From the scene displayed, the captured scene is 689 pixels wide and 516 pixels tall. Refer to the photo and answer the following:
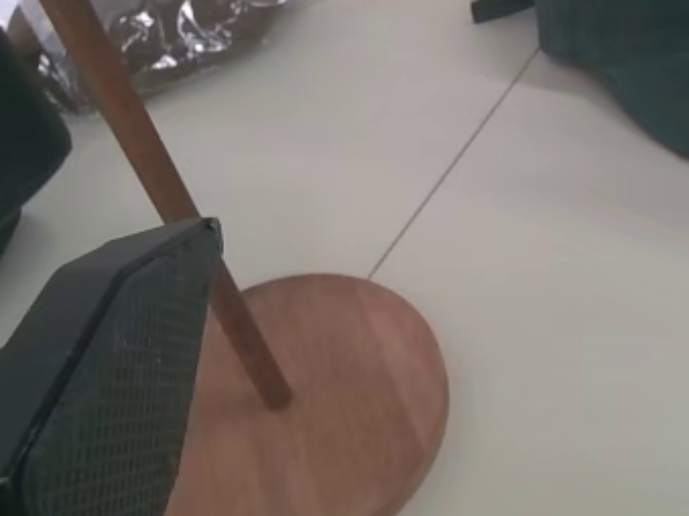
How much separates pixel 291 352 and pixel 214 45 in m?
0.28

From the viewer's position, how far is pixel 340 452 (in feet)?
1.03

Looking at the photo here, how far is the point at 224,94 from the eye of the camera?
1.796 ft

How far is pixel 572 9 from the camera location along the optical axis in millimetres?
445

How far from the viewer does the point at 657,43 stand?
0.42m

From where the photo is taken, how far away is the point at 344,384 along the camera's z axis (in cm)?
33.5

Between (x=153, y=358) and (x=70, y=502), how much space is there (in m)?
0.02

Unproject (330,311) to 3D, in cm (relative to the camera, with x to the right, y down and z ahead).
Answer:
(-0.5, 2.3, 36.4)

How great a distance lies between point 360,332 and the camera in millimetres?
353

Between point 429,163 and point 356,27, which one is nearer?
point 429,163

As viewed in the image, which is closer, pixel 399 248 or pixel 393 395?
pixel 393 395

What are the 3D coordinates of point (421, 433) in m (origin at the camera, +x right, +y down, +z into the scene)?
(0.030, 0.066, 0.311)

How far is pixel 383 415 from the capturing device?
0.32 metres

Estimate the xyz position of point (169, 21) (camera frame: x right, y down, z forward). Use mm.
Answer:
(-117, -160, 541)

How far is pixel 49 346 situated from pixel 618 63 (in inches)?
16.55

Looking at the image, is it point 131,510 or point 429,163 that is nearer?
point 131,510

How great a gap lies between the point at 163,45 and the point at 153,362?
1.615 feet

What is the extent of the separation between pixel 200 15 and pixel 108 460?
1.686ft

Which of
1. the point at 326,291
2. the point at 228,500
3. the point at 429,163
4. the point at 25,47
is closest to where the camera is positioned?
the point at 228,500

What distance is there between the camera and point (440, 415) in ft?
1.03

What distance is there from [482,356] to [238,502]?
112 millimetres

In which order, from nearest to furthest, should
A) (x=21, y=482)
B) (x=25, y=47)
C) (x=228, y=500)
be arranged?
(x=21, y=482)
(x=228, y=500)
(x=25, y=47)

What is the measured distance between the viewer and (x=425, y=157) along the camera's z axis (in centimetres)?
44.5
